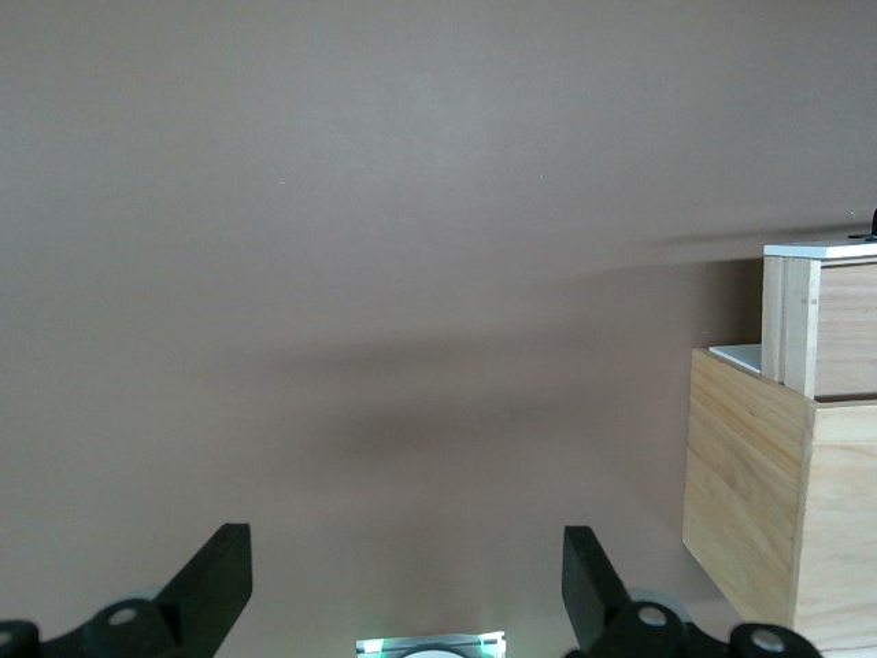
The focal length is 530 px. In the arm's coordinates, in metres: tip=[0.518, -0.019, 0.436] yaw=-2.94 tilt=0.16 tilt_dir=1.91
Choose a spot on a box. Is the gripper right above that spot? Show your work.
Box: pixel (781, 472)
Going straight down, the gripper lands at: (424, 297)
Gap right in the picture: about 0.307 m
Gap up in the picture: about -0.131 m
Picture right, in the arm's axes = (cos(yaw), sin(yaw)) = (cos(-2.94), sin(-2.94)) = (-0.980, -0.200)
Picture up, in the arm's axes = (-sin(yaw), cos(yaw)) = (0.200, -0.980)
Move = gap right * picture right + gap up * picture up = 0.307 * (-0.980, -0.200) + (-0.131) * (0.200, -0.980) = (-0.327, 0.067) m
Goal = tip + move = (0.518, -0.019) + (-0.327, 0.067) = (0.191, 0.048) m
Length of the move = sqrt((-0.327)^2 + 0.067^2) = 0.334 m
Lined up (within 0.02 m)? 0.334 >= 0.02, so no
